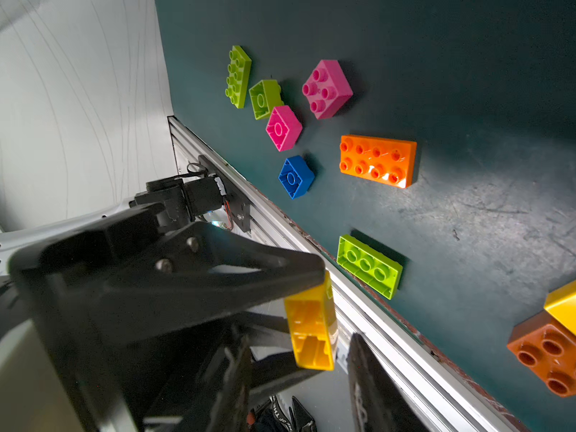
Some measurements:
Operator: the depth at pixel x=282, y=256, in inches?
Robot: 4.4 inches
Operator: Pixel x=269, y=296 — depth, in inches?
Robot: 3.8 inches
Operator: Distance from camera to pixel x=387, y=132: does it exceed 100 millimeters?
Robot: Yes
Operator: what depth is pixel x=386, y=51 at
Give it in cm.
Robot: 17.2 centimeters
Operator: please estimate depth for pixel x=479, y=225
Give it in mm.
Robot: 158 millimeters
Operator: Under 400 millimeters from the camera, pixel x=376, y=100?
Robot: Yes
